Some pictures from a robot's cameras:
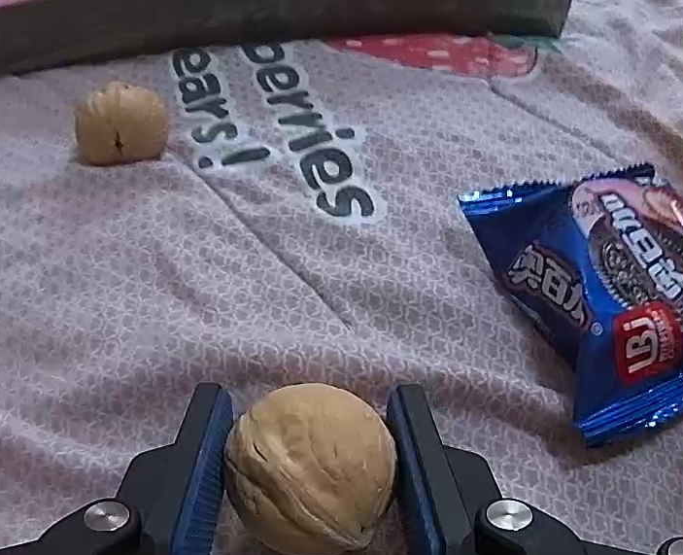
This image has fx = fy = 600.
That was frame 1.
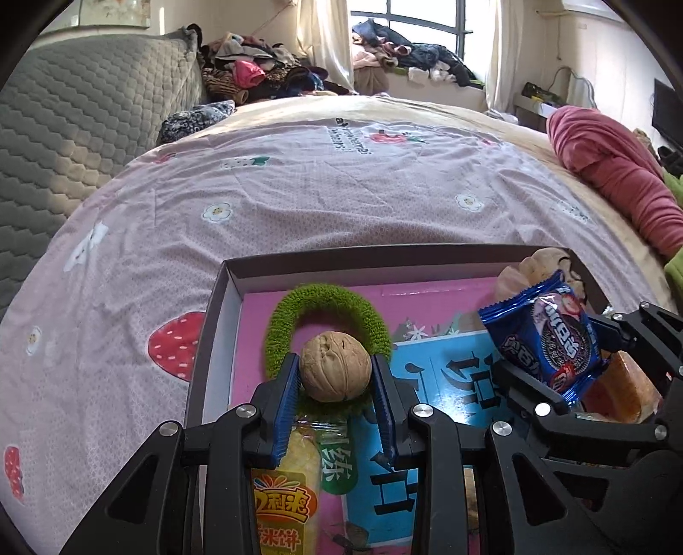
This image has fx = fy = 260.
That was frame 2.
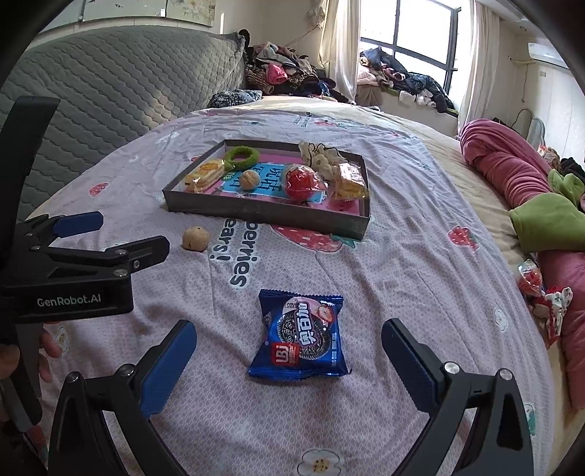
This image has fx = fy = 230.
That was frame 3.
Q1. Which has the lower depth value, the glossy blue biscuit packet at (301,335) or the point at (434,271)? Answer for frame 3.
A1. glossy blue biscuit packet at (301,335)

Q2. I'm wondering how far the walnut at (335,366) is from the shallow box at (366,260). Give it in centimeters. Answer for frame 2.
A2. 9.2

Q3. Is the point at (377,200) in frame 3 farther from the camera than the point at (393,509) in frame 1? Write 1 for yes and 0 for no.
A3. 1

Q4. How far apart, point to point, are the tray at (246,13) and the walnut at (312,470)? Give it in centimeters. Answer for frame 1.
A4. 20.0

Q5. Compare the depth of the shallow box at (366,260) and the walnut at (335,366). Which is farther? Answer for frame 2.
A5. shallow box

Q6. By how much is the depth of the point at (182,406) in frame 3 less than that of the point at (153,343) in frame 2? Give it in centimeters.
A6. 3.0

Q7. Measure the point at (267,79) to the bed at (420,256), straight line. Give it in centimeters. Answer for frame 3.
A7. 178.9

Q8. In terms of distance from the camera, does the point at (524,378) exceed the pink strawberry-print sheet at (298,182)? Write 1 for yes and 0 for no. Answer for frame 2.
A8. 0

